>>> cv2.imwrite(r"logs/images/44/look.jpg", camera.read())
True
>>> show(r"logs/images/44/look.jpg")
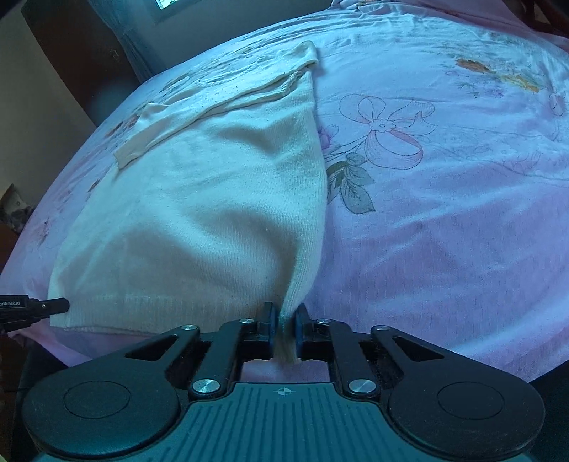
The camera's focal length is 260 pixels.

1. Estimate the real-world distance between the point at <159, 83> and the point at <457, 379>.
roughly 128.8 cm
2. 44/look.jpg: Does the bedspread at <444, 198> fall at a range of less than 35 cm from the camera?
yes
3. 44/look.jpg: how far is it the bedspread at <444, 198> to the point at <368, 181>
roughly 5.4 cm
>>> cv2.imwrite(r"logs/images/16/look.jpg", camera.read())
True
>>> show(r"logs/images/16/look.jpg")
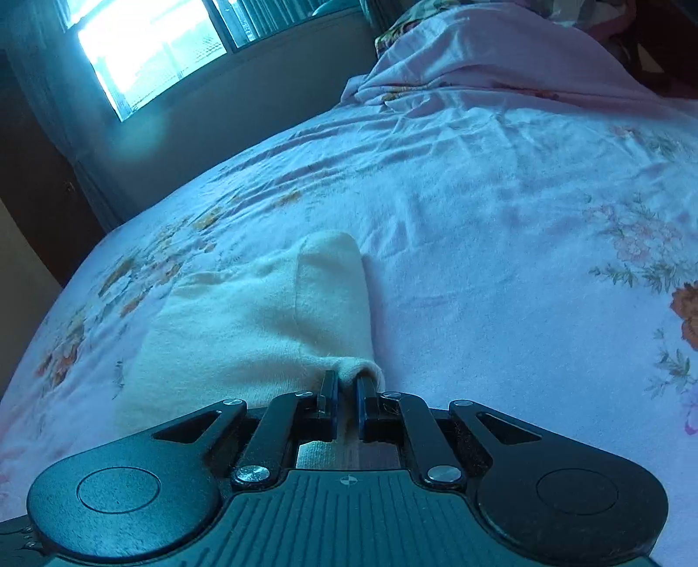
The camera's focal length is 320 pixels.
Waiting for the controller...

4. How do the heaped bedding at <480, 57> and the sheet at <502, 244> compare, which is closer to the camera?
the sheet
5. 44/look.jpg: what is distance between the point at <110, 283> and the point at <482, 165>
roughly 32.0 cm
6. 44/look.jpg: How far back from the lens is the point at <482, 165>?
roughly 14.1 cm
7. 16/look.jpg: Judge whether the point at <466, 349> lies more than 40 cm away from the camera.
no
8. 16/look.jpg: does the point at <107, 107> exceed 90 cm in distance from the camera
yes
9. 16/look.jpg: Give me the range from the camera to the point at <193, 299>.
roughly 24.1 cm
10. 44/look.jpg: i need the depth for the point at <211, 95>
roughly 38.8 cm
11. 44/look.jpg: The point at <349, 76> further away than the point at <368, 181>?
yes
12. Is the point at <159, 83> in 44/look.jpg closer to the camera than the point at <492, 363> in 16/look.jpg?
no
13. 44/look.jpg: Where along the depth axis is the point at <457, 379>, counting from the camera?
roughly 5.1 cm
